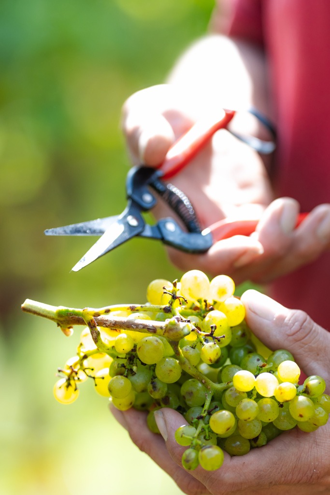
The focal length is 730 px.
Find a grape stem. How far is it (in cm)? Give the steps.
Position in the image: (110, 321)
Edges: (22, 309), (189, 327)
Apparent span = sqrt((189 - 22)^2 + (327 - 309)^2) = 168 px
Actual span: about 8.4 cm
Depth = focal length * actual span / apparent span = 730 * 8.4 / 168 = 36.5 cm
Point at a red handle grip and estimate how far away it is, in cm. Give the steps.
Position in the image: (239, 227)
Edges: (210, 230), (306, 215)
Apparent span = sqrt((306 - 210)^2 + (230 - 215)^2) = 97 px
Actual span: about 6.3 cm
Depth = focal length * actual span / apparent span = 730 * 6.3 / 97 = 47.4 cm
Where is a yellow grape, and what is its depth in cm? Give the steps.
Position in the image: (194, 285)
Edges: (188, 271), (202, 299)
Apparent span = sqrt((202 - 188)^2 + (299 - 271)^2) = 31 px
Actual span: about 1.6 cm
Depth = focal length * actual span / apparent span = 730 * 1.6 / 31 = 37.7 cm
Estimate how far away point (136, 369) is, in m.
0.388
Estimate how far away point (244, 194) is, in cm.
51.5
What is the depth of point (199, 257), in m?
0.475
